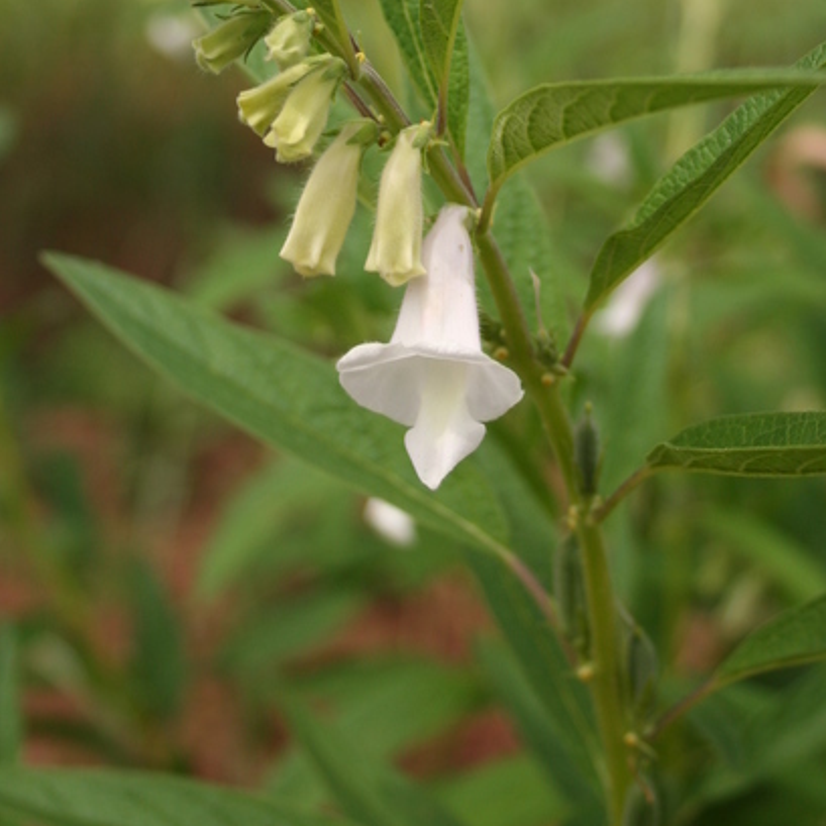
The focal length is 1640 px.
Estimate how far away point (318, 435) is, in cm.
20.6
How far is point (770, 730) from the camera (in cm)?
23.3
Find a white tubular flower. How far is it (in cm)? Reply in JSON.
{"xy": [435, 360], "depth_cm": 17.6}
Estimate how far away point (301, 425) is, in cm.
20.6
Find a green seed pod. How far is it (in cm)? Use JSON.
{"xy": [572, 592], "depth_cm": 19.0}
